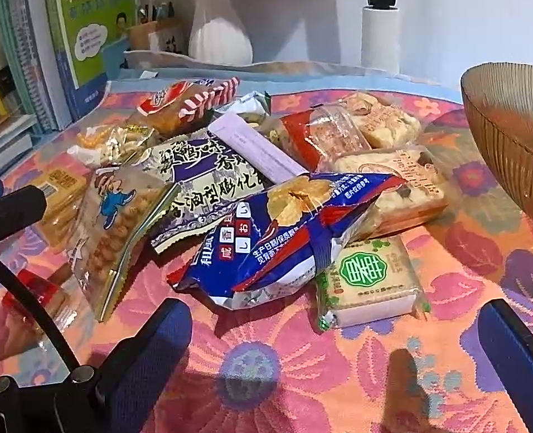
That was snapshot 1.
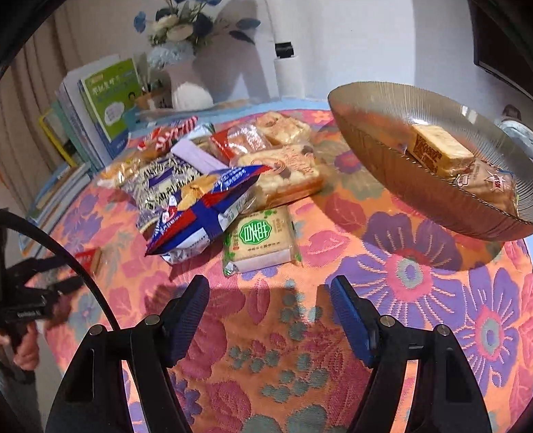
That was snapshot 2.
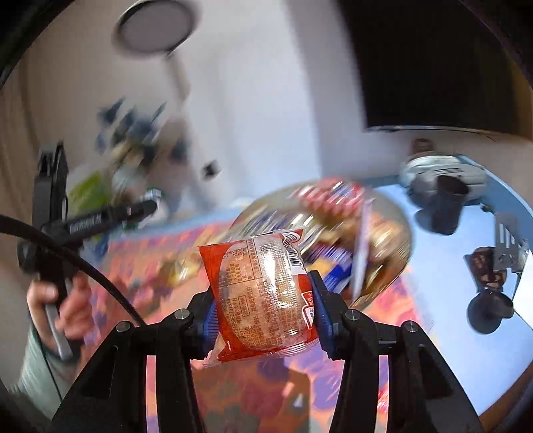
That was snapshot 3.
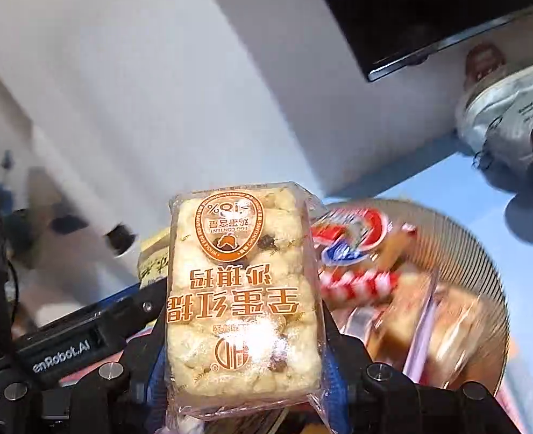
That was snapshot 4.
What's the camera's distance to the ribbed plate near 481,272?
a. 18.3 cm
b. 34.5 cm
a. 18.3 cm
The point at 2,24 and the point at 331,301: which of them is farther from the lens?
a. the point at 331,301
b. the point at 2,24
b. the point at 2,24
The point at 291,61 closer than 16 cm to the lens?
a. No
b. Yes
a. No
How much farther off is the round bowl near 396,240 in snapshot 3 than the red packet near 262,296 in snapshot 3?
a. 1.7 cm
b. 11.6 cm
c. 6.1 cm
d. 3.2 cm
b. 11.6 cm
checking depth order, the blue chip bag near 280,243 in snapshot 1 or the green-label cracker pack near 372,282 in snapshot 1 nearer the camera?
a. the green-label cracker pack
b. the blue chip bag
b. the blue chip bag
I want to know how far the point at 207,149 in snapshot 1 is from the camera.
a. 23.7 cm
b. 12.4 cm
a. 23.7 cm
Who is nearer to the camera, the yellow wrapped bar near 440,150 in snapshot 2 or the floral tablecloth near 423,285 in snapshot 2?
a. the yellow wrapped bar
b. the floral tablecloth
b. the floral tablecloth
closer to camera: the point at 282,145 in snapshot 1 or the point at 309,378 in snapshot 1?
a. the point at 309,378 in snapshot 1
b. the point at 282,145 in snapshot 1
a. the point at 309,378 in snapshot 1
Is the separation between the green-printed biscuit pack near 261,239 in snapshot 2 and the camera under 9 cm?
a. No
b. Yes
a. No
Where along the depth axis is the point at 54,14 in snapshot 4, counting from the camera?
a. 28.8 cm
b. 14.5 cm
a. 28.8 cm
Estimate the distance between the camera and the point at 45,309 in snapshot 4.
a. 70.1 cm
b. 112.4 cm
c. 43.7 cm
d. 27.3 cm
c. 43.7 cm
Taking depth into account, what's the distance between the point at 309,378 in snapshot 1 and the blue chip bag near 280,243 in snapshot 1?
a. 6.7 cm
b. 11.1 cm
a. 6.7 cm
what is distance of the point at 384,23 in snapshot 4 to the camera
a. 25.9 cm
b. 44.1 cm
a. 25.9 cm
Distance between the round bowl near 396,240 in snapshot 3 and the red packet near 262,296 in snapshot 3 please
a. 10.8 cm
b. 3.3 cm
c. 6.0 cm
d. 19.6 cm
d. 19.6 cm
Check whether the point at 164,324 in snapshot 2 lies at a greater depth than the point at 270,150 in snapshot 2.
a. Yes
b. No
b. No
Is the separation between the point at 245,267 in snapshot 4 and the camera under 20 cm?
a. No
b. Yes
b. Yes
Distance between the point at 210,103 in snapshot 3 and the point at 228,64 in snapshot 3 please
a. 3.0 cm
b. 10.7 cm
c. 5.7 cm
b. 10.7 cm
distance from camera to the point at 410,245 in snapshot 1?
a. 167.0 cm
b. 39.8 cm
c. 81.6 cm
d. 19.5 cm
d. 19.5 cm
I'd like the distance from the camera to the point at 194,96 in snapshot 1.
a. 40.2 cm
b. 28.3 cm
b. 28.3 cm
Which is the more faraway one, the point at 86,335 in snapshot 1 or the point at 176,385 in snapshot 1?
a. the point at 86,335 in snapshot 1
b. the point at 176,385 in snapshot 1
a. the point at 86,335 in snapshot 1
